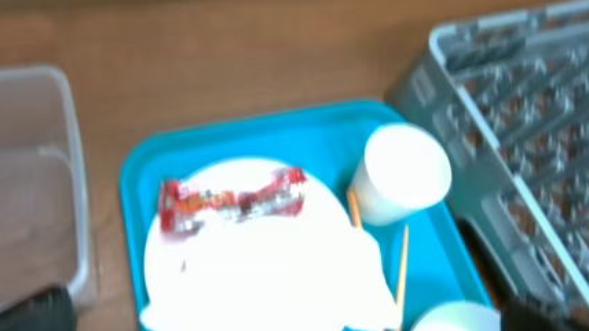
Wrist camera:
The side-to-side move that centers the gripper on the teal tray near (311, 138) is 0.023 metres right.
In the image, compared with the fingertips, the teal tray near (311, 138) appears higher.
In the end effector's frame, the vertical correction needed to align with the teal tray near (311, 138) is 0.124 metres down.
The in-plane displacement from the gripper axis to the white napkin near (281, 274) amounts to 0.007 metres left and 0.187 metres down.
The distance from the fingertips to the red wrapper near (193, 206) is 0.285 metres.
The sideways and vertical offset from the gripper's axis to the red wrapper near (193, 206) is 0.080 metres left and 0.130 metres down.
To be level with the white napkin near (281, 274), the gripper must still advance 0.224 metres.
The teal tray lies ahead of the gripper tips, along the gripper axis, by 0.363 metres.
